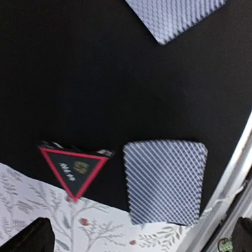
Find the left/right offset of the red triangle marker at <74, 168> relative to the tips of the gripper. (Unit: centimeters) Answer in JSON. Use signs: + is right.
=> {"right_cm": -5.9}
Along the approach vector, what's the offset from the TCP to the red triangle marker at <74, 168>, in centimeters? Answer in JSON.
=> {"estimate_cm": 8.3}
